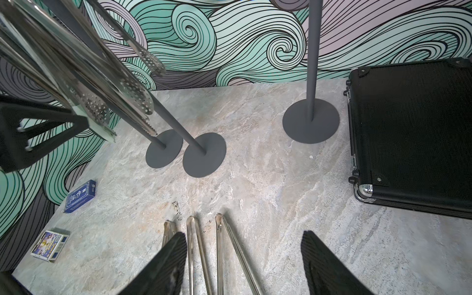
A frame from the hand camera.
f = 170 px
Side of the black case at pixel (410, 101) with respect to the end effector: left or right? Confirmed: right.
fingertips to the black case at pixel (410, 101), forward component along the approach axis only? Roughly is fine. Roughly 28 cm.
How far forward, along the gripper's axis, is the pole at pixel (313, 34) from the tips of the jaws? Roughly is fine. About 26 cm, forward only.
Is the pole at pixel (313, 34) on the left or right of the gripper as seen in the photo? From what I can see, right.
